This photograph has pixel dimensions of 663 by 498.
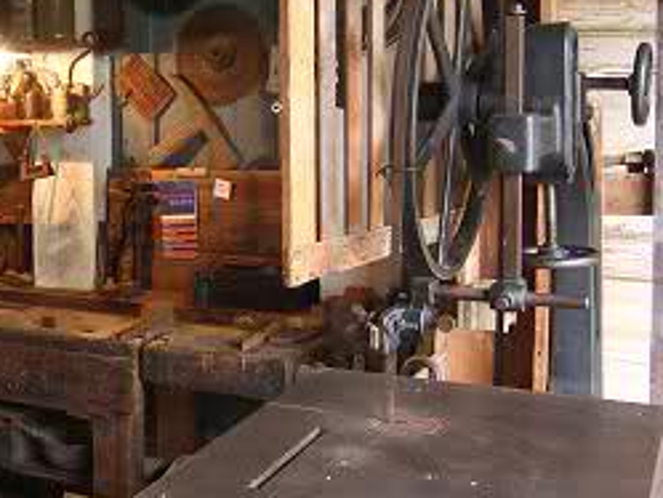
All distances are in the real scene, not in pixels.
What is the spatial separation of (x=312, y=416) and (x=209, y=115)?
6.05 ft

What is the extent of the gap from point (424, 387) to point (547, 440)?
342 millimetres

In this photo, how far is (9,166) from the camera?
3.82 meters

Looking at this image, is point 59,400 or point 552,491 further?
point 59,400

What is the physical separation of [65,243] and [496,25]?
245cm

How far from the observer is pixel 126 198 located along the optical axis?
139 inches

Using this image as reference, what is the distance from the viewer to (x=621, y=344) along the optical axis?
2.77 meters

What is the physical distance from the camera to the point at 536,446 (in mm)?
1613

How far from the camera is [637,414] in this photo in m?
1.79

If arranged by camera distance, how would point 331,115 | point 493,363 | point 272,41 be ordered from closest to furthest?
point 331,115 → point 493,363 → point 272,41

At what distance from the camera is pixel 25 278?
12.2 feet

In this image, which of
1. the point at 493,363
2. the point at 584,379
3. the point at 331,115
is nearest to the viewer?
the point at 331,115

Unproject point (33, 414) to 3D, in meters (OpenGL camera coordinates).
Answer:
(-1.07, -0.59, -3.37)

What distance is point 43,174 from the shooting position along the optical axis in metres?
3.58

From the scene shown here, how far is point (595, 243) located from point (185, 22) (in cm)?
201

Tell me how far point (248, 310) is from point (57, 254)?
2.75 feet

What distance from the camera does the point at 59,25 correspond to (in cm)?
346

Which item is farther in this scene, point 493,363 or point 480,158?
point 493,363

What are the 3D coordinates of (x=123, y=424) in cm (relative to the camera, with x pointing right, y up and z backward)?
(-66, -55, -301)

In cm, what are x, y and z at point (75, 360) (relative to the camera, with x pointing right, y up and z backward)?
(-82, -36, -304)

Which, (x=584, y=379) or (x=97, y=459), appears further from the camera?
(x=97, y=459)

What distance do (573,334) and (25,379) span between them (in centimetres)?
190

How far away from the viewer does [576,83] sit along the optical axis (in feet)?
4.99
